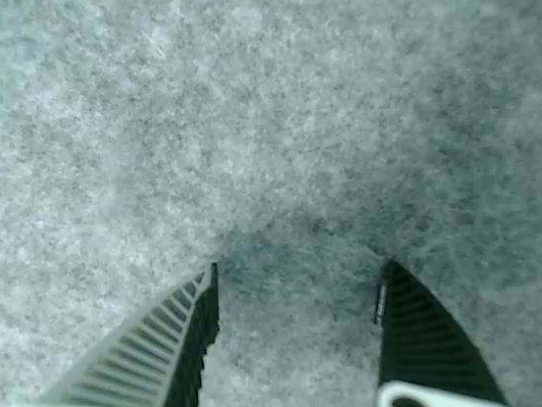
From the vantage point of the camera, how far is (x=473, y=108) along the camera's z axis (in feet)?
0.36

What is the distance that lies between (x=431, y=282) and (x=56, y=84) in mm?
111

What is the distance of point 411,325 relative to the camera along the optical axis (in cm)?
10.0

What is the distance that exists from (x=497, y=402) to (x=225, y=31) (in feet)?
0.31

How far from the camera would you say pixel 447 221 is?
11.8 cm

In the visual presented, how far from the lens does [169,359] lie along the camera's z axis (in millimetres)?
84

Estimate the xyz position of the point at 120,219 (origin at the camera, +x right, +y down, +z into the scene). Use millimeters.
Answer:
(-41, 4, 120)

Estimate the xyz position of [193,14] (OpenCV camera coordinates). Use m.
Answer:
(-0.018, -0.045, 0.105)

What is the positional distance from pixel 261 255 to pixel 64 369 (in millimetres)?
70

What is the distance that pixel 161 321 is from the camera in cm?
9.4

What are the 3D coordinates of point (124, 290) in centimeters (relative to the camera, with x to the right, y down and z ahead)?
(-4.1, 2.5, 12.6)

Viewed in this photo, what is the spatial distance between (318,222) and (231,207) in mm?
23

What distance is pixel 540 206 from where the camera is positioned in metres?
0.12

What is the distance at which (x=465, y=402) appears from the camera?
76mm

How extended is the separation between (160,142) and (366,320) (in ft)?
0.24

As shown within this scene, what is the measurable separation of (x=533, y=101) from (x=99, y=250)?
11.7 centimetres

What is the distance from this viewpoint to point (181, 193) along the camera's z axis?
11.8 cm

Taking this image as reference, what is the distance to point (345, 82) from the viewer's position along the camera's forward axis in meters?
0.11
